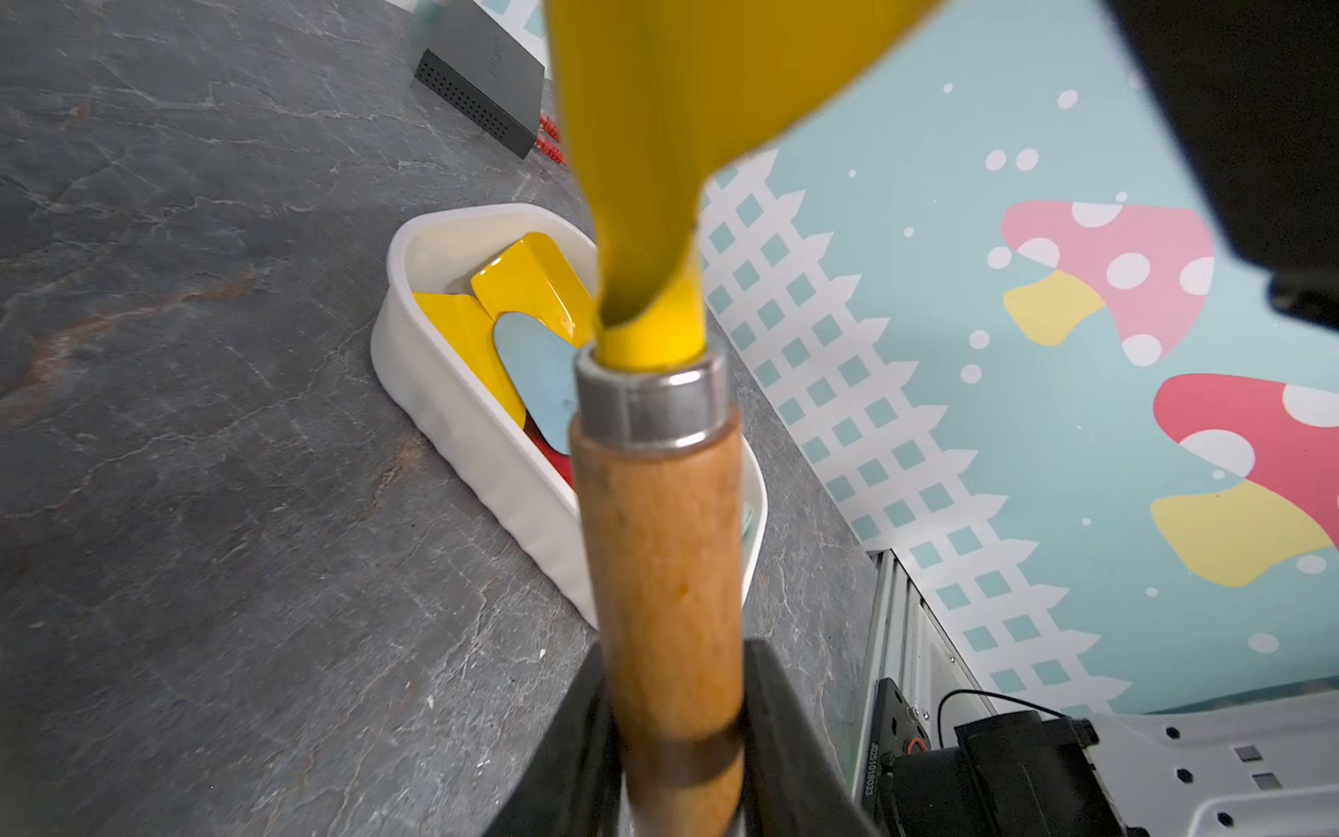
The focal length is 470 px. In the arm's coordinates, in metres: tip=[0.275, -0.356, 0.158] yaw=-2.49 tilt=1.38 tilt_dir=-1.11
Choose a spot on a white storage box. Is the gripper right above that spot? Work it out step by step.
White storage box: pixel (443, 245)
Spot straight below the gripper: (397, 793)
Error right in the image: about -0.084 m, ignoring height (the point only appears right of the landing spot because of the viewpoint)
Error up in the image: about 0.193 m
Image right, in the arm's axes = (cos(yaw), sin(yaw)) = (cos(-2.49), sin(-2.49)) = (-0.795, -0.606)
Image up, in the arm's axes = (-sin(yaw), cos(yaw)) = (0.606, -0.795)
Move = error right * image right + error up * image up = -0.084 * (-0.795, -0.606) + 0.193 * (0.606, -0.795) = (0.184, -0.103) m
Target = tip + move = (0.275, -0.356) + (0.184, -0.103) = (0.459, -0.459) m
Length of the move = sqrt(0.184^2 + (-0.103)^2) = 0.211 m
Lined up (within 0.02 m)? 0.211 >= 0.02, so no
